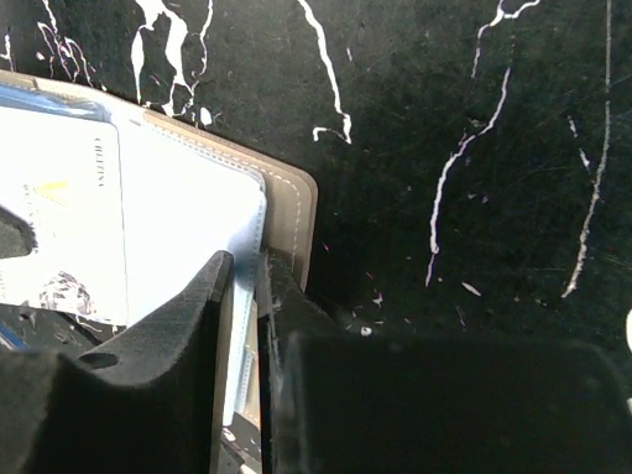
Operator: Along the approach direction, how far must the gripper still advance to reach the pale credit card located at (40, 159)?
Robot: around 0.04 m
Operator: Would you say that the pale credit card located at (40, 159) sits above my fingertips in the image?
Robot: yes
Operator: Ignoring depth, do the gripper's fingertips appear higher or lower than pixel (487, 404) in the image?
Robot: higher
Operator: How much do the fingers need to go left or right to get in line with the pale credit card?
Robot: left by 0.07 m
